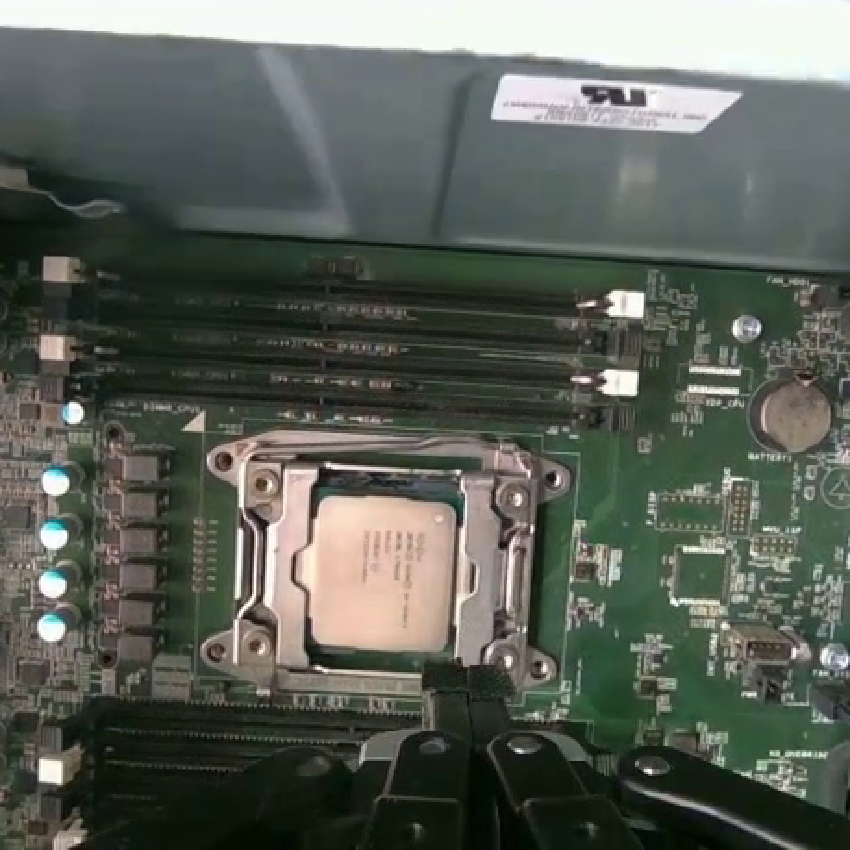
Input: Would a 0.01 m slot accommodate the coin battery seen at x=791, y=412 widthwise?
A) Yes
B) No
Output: B
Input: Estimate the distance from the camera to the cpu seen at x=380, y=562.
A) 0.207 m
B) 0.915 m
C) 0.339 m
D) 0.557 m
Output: A
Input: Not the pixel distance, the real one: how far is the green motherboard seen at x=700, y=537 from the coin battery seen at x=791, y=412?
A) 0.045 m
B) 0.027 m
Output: A
